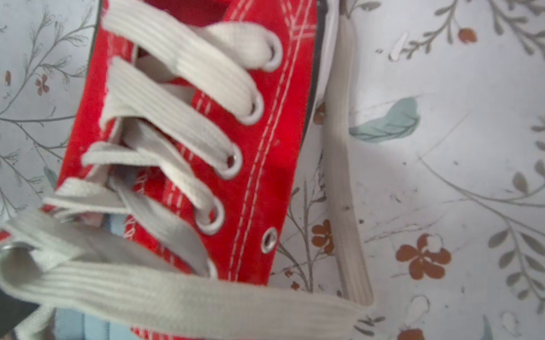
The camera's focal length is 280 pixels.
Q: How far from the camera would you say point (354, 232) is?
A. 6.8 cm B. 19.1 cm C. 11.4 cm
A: C.
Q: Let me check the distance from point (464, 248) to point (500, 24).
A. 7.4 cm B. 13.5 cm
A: A.
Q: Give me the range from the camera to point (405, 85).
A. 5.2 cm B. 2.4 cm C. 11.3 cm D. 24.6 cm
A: C.
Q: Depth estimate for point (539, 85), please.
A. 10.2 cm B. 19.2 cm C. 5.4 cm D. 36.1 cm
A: A.
